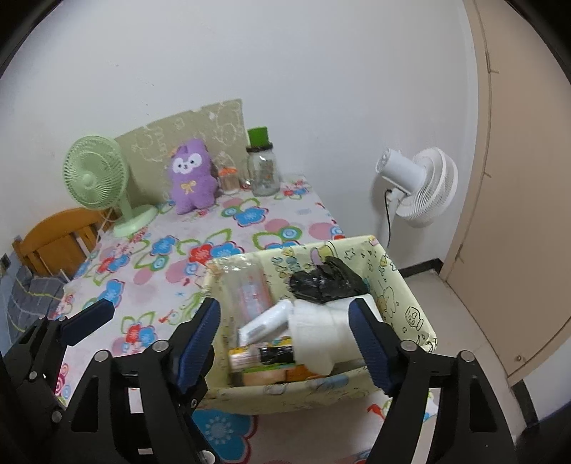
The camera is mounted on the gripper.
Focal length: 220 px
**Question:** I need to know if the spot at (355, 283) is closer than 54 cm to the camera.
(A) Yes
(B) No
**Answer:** A

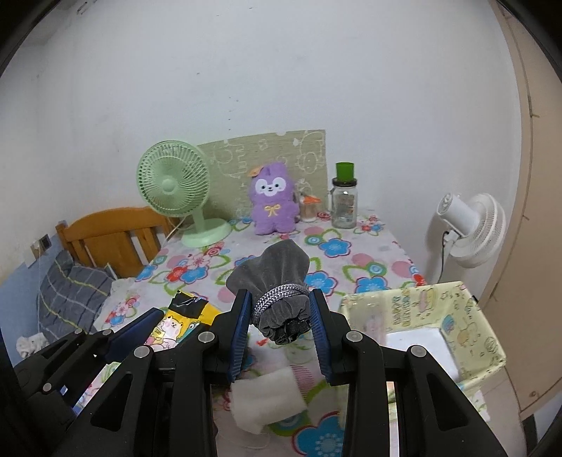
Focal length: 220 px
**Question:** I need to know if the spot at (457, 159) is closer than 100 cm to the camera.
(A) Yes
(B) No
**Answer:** A

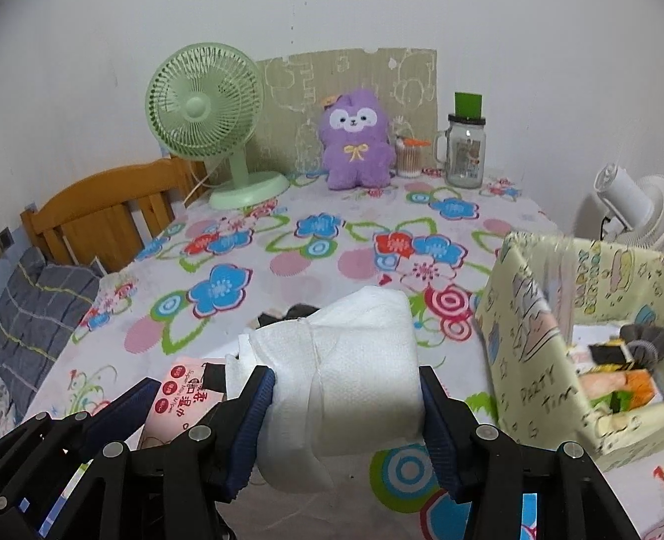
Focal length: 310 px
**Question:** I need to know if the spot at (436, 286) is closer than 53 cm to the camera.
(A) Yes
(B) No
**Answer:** A

